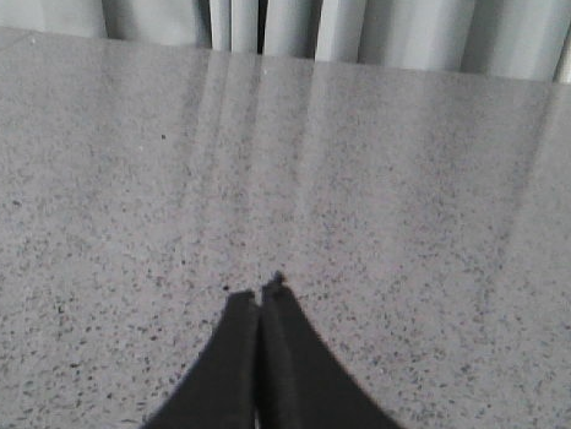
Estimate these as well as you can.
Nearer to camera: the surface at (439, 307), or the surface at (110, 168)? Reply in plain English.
The surface at (439, 307) sits closer.
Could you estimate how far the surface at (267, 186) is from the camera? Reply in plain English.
Roughly 36.1 centimetres.
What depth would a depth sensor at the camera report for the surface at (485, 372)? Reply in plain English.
Looks like 24.1 centimetres.
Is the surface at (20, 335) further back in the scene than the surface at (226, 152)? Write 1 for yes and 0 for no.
0
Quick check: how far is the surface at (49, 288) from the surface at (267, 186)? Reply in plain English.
14.7 centimetres
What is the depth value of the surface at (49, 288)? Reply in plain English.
I'd estimate 25.4 centimetres.
